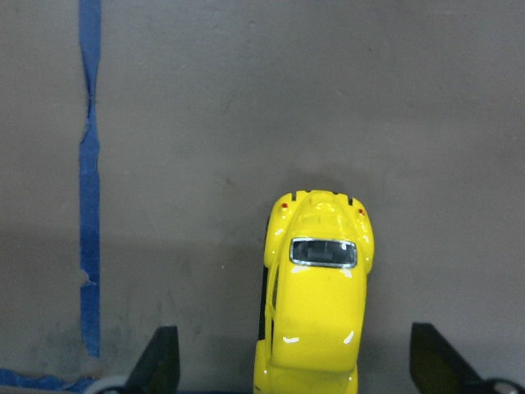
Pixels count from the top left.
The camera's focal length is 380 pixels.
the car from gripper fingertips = 49 mm.
